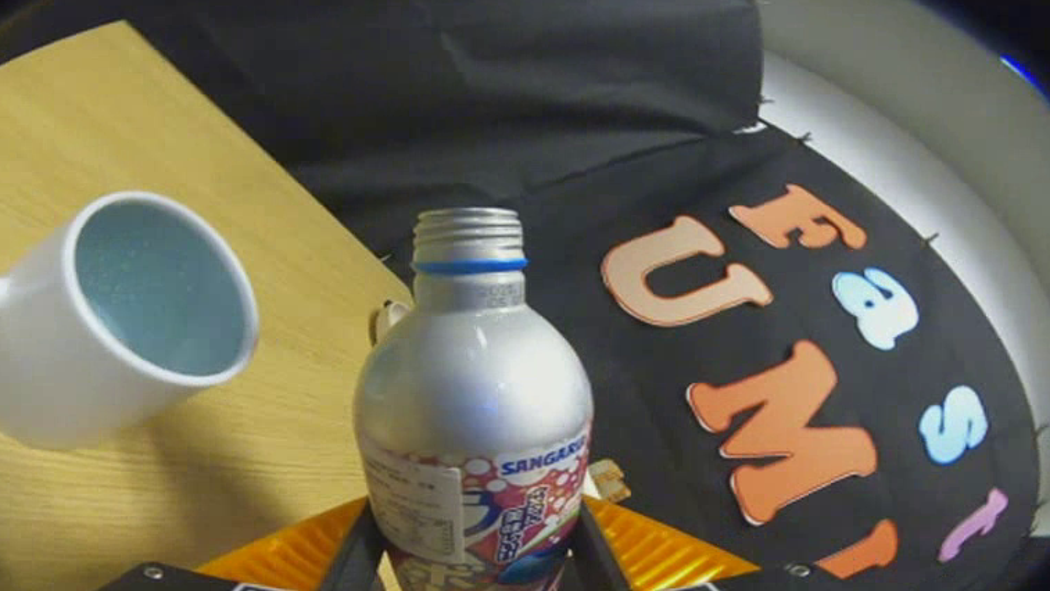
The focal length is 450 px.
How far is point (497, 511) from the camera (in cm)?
10.4
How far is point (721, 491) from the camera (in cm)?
68.5
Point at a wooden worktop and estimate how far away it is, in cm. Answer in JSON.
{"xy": [121, 494], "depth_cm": 12.5}
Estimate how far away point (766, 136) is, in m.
0.903
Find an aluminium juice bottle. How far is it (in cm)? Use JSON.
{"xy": [475, 411], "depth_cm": 9.8}
